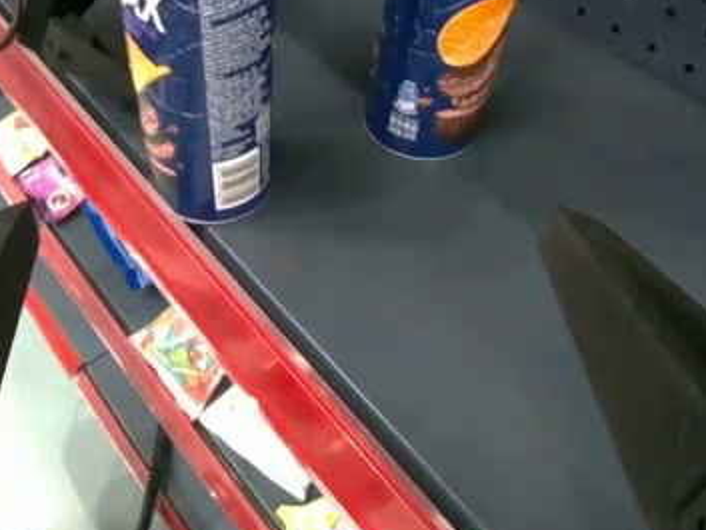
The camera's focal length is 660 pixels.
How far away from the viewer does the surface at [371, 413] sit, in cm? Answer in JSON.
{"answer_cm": 27}
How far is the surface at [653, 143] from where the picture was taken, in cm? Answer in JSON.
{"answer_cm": 38}
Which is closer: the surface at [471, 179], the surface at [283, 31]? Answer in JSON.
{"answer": "surface at [471, 179]"}
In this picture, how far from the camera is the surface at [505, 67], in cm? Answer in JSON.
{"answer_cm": 40}
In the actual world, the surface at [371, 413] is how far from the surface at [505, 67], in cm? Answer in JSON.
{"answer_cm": 24}
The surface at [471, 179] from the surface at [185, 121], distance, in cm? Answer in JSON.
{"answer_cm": 15}
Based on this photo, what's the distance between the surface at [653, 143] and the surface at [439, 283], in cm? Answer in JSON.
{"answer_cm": 16}
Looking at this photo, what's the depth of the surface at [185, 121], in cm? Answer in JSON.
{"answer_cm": 26}
